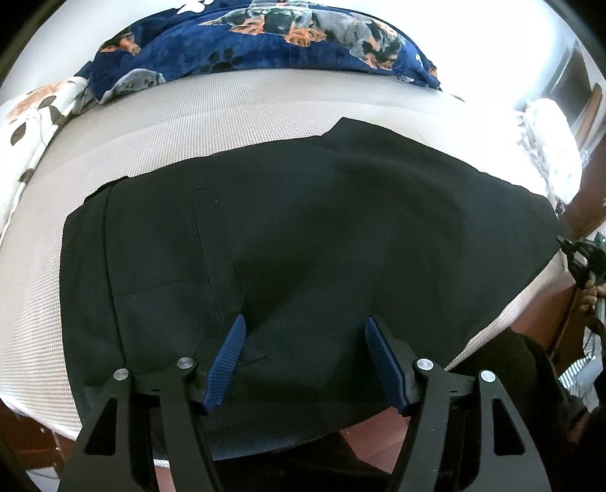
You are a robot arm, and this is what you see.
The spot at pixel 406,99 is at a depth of 37.8 cm.
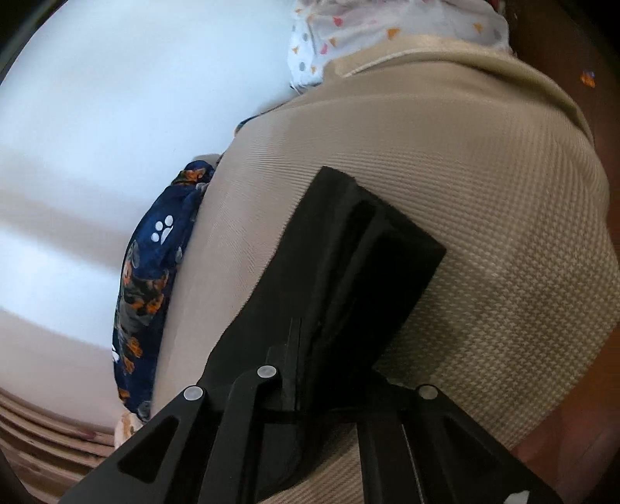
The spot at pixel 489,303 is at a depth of 7.6 cm.
